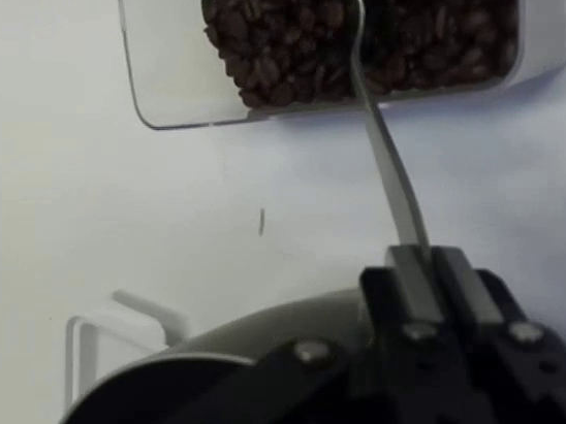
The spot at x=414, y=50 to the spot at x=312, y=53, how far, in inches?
Estimated: 1.6 in.
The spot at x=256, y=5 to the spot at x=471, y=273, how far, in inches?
Estimated: 6.3 in.
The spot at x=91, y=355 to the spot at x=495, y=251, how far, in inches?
Estimated: 10.0 in.
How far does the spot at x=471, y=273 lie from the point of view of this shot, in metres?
Somewhere near 0.154 m.
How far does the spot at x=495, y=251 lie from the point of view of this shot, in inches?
The spot at x=495, y=251 sits about 10.8 in away.
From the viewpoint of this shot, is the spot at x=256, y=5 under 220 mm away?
nope
